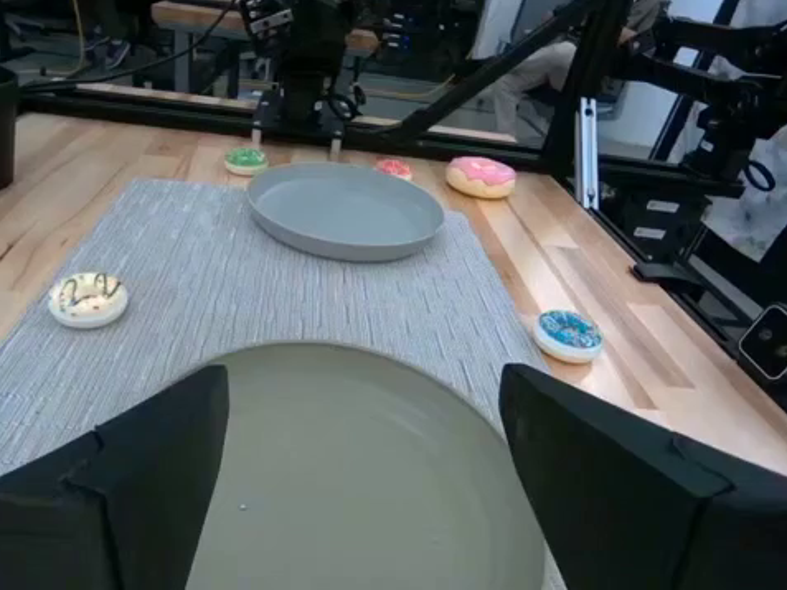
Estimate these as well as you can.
Query: Which direction, left or right, aligns the end effector with the white-iced sprinkled donut @ (88, 295)?
Result: Relative to the gripper, the white-iced sprinkled donut @ (88, 295) is on the left.
Query: How far must the end effector move forward until its tips are level with the white-iced sprinkled donut @ (88, 295), in inches?
Result: The white-iced sprinkled donut @ (88, 295) lies ahead of the gripper tips, along the gripper axis, by 9.2 inches.
